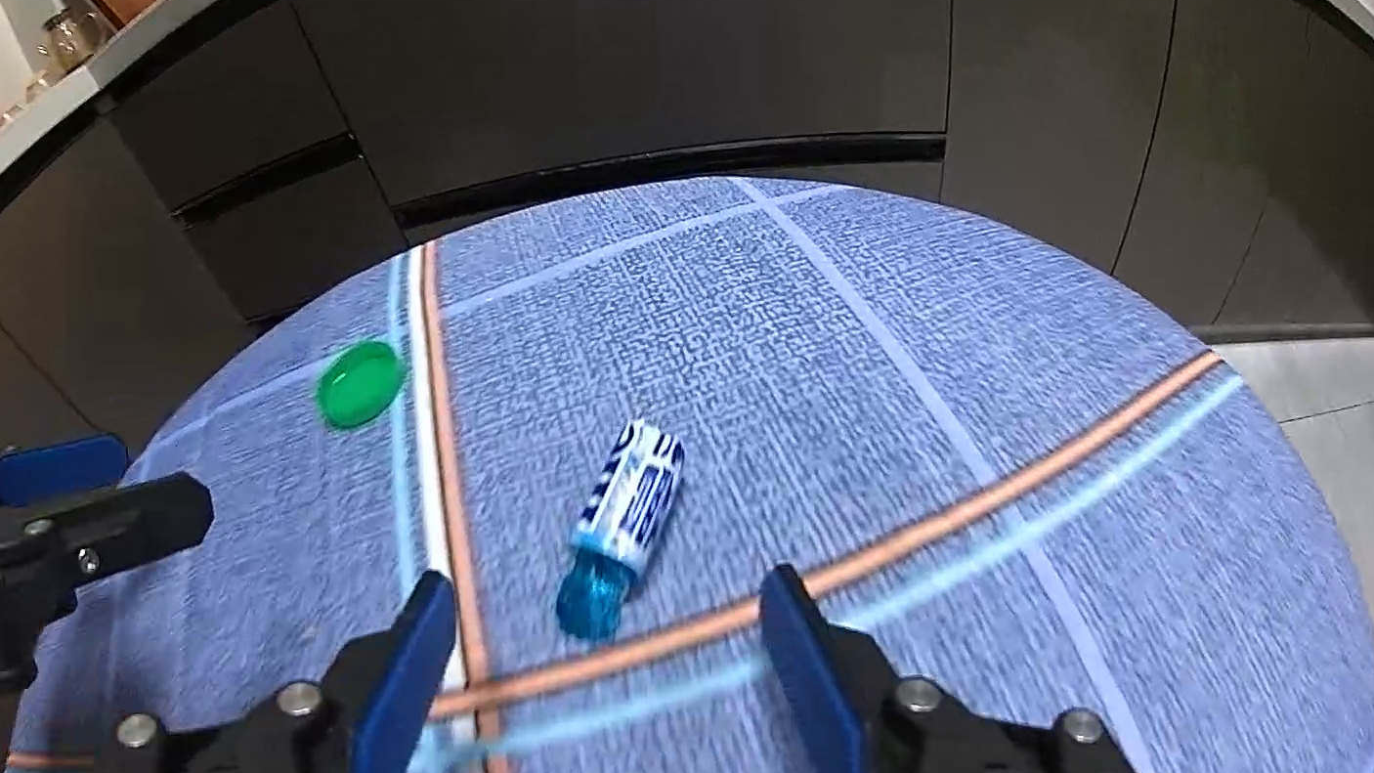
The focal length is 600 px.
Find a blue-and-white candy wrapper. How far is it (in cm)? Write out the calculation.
Position in the image: (627, 522)
Edges: (567, 635), (667, 433)
Size in pixels = √((667 − 567)² + (635 − 433)²) = 225 px
True size ≈ 5.8 cm
Depth = focal length × true size / size in pixels = 600 × 5.8 / 225 = 15.5 cm
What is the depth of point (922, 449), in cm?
15.4
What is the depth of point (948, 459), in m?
0.15
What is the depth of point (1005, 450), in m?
0.15
